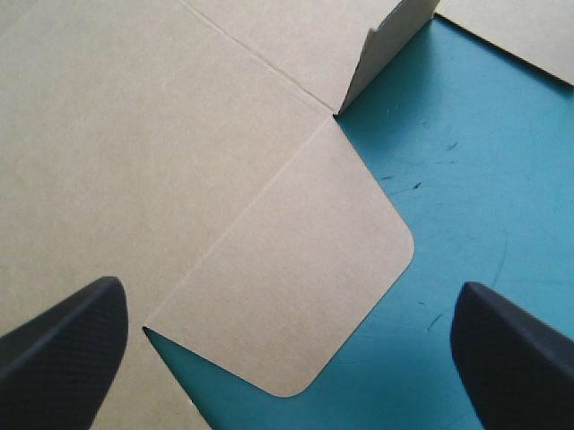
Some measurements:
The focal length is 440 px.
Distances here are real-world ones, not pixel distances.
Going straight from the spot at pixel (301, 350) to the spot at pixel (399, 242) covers 8.3 cm.
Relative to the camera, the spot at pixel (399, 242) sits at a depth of 25.6 cm.
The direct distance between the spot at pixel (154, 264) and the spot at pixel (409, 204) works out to 16.1 cm.
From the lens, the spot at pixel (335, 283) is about 25.6 cm away.
